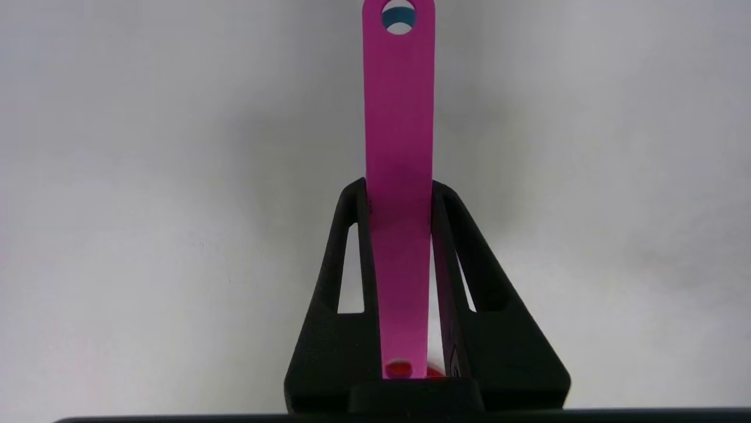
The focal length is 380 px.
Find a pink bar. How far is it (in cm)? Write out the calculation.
Pixel: (399, 106)
Opposite edges: (366, 189), (432, 189)
Span in the image = 432 - 366 = 66 px
Physical span ~ 2.0 cm
Distance = focal length * physical span / span in the image = 380 * 2.0 / 66 = 11.5 cm
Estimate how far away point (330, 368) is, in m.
0.07
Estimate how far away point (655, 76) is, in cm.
13.9
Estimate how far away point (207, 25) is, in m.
0.13
